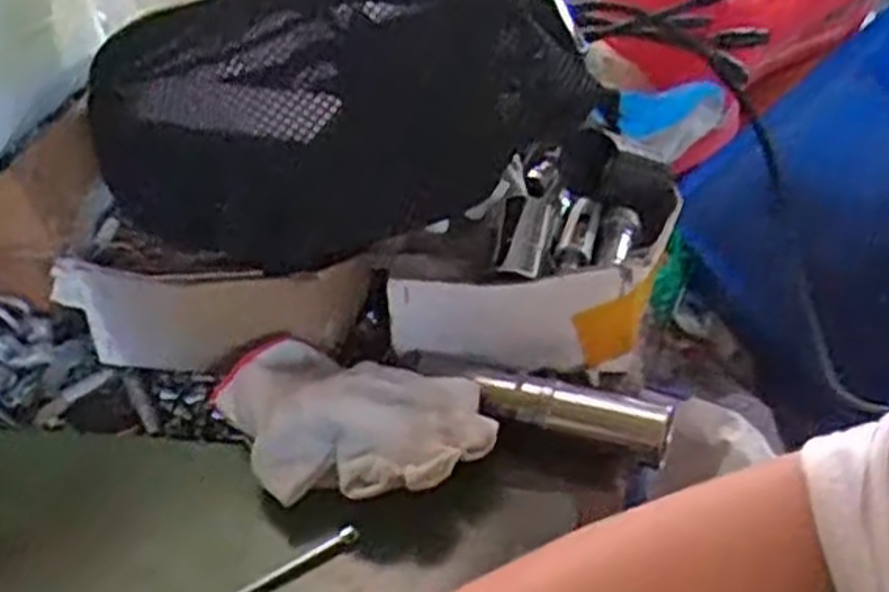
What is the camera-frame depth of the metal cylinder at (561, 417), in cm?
44.8
